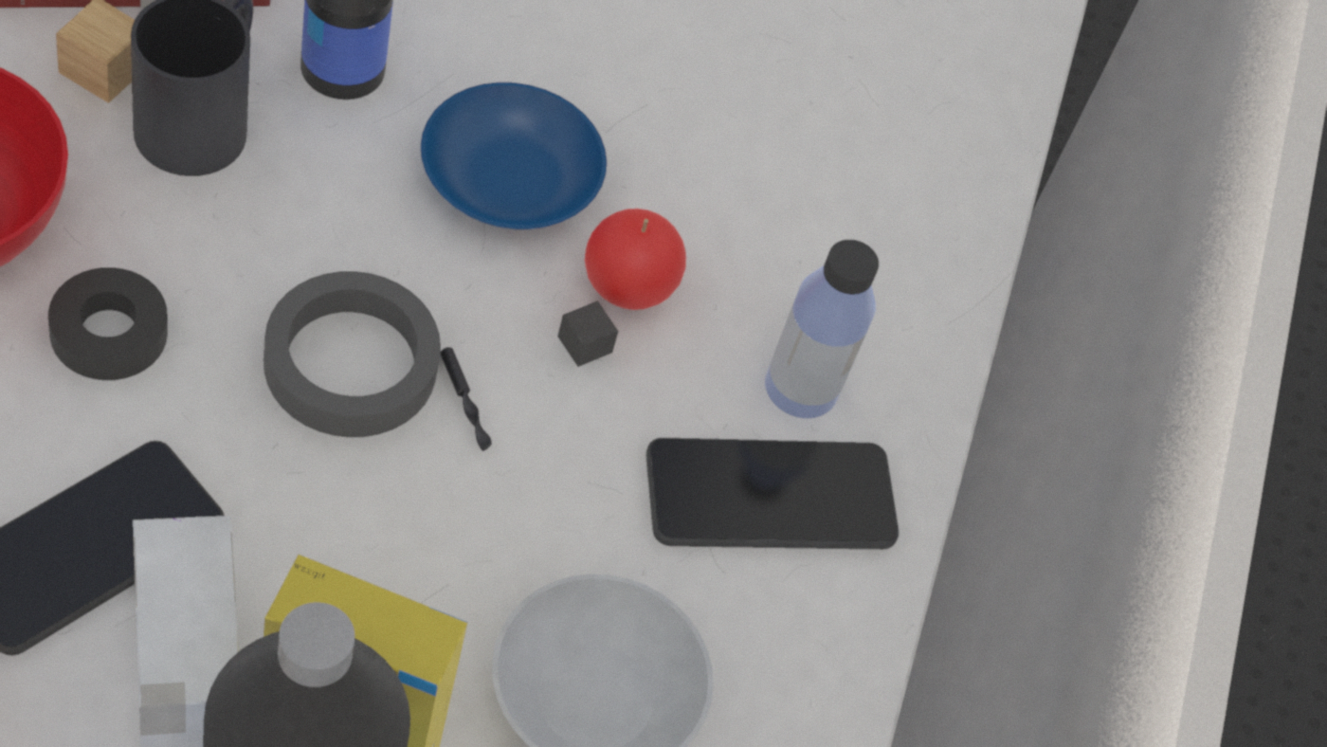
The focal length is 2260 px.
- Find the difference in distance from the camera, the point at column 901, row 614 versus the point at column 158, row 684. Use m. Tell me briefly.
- Around 0.19 m deeper.
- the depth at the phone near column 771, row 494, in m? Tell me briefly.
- Around 1.34 m.
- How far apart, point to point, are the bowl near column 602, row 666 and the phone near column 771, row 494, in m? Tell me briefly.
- Best guess: 0.16 m.
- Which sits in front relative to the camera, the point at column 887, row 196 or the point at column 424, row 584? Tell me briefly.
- the point at column 424, row 584
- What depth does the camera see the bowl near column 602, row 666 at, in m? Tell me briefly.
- I'd estimate 1.27 m.
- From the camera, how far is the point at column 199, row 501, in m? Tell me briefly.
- Its depth is about 1.27 m.
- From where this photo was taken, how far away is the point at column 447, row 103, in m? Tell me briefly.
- 1.45 m, roughly.
